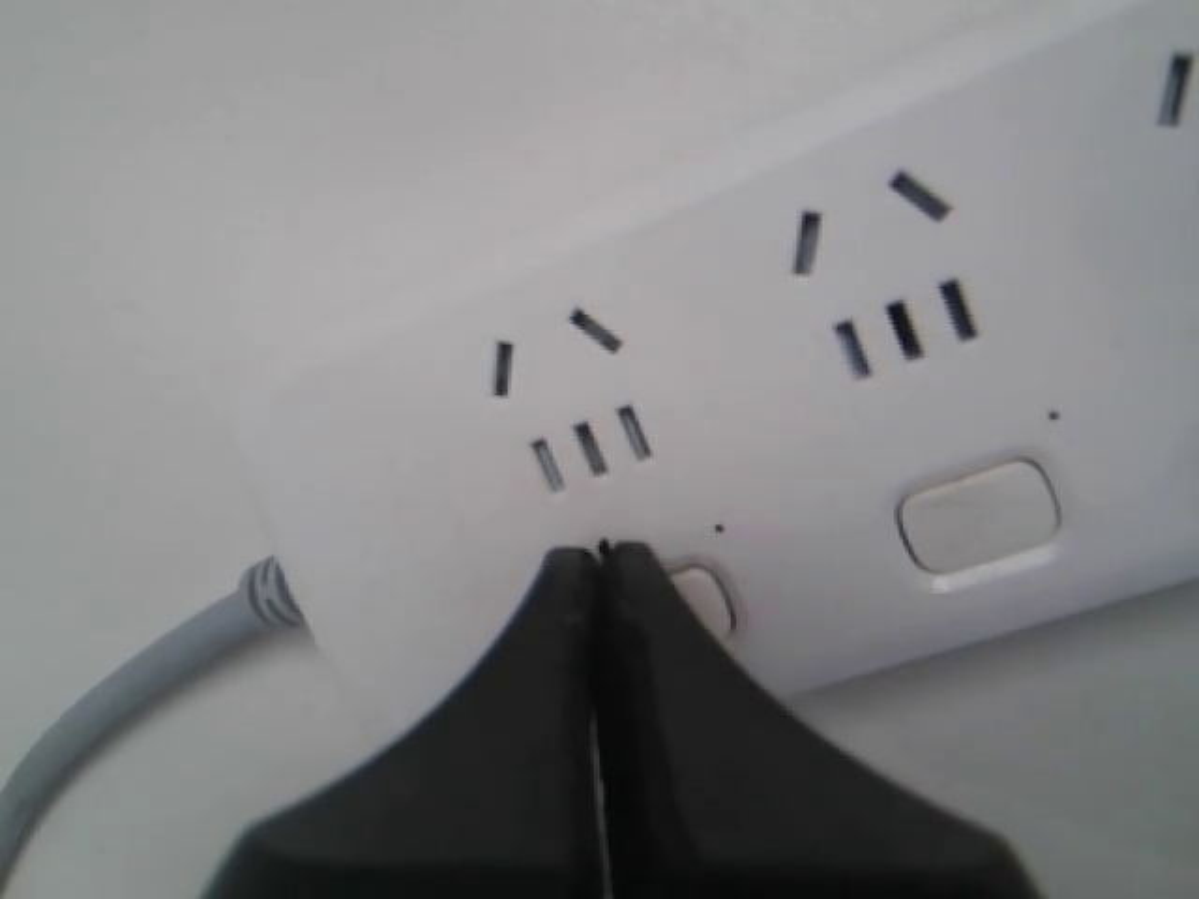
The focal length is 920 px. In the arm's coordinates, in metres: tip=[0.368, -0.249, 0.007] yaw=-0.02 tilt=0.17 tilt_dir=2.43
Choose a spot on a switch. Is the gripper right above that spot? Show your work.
Switch: at (709, 596)
Going straight down, the gripper lands at: (635, 540)
Offset right in the picture ≈ 0.013 m
Offset up in the picture ≈ 0.008 m, after correcting for the viewing angle (in raw pixels, the point is below the landing spot)
Picture right, in the arm's axes = (cos(yaw), sin(yaw)) = (cos(-0.02), sin(-0.02)) = (1.000, -0.020)
Picture up, in the arm's axes = (-sin(yaw), cos(yaw)) = (0.020, 1.000)
Move = offset right × picture right + offset up × picture up = 0.013 × (1.000, -0.020) + 0.008 × (0.020, 1.000) = (0.013, 0.008) m
Target = tip + move = (0.368, -0.249) + (0.013, 0.008) = (0.381, -0.241) m
Length of the move = √(0.013² + 0.008²) = 0.015 m
Lined up (within 0.02 m)? 0.015 < 0.02, so yes
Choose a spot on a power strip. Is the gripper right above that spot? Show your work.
Power strip: at (787, 403)
Going straight down, the gripper lands at: (635, 540)
Offset right in the picture ≈ 0.021 m
Offset up in the picture ≈ 0.031 m
Picture right, in the arm's axes = (cos(yaw), sin(yaw)) = (cos(-0.02), sin(-0.02)) = (1.000, -0.020)
Picture up, in the arm's axes = (-sin(yaw), cos(yaw)) = (0.020, 1.000)
Move = offset right × picture right + offset up × picture up = 0.021 × (1.000, -0.020) + 0.031 × (0.020, 1.000) = (0.022, 0.031) m
Target = tip + move = (0.368, -0.249) + (0.022, 0.031) = (0.390, -0.218) m
Length of the move = √(0.022² + 0.031²) = 0.038 m
Lined up (within 0.02 m)? 0.038 ≥ 0.02, so no
